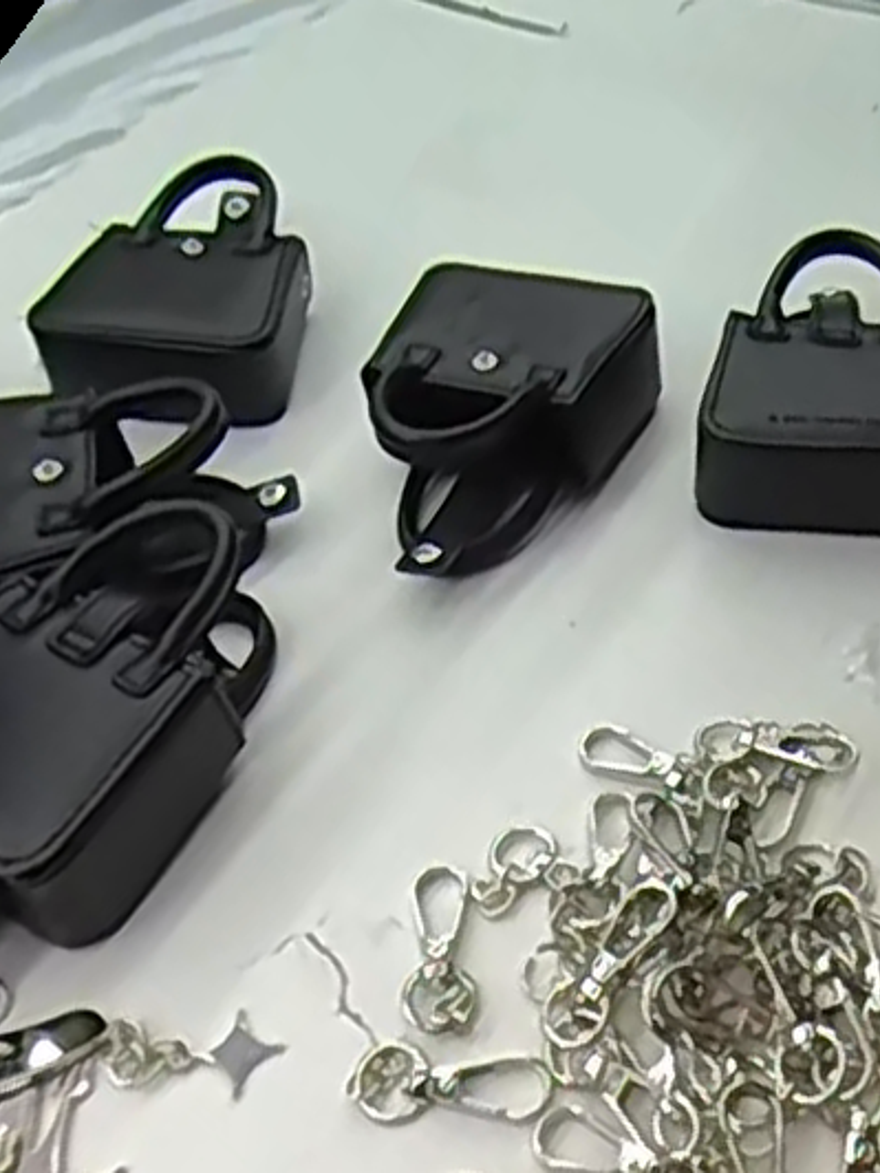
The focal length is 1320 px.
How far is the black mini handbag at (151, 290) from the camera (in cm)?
43.8
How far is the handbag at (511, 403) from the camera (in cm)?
38.7
